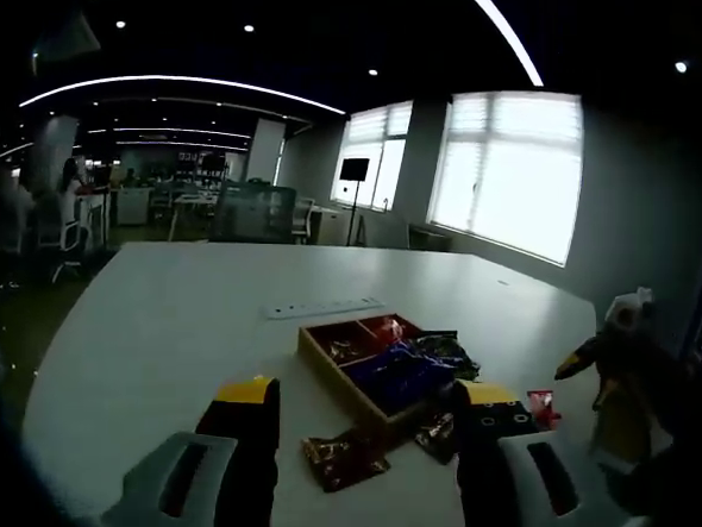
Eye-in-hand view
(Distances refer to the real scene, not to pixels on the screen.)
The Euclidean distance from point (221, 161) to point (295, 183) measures 1.87 m.
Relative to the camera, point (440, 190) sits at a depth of 2.80 m.
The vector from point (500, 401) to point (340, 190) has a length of 4.45 m.
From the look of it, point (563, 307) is 0.86 m from the camera.
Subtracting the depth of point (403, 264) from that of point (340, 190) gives 3.20 m.
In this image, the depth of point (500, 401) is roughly 0.07 m.
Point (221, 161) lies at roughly 4.71 m from the camera.
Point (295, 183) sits 5.65 m from the camera.
